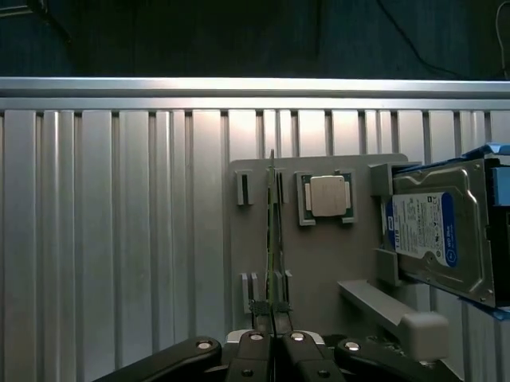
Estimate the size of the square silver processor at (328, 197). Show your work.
Real size ≈ 4.3 cm
Edge pixels: (328, 176), (328, 216)
Apparent size = 216 − 176 = 40 px
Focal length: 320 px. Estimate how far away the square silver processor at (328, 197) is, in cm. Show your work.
Depth = focal length × real size ÷ apparent size = 320 × 4.3 ÷ 40 = 34.4 cm
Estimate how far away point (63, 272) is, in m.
0.331
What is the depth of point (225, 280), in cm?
34.3
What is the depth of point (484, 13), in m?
1.351
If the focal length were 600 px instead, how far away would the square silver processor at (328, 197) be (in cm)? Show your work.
Depth = focal length × real size ÷ apparent size = 600 × 4.3 ÷ 40 = 64.5 cm
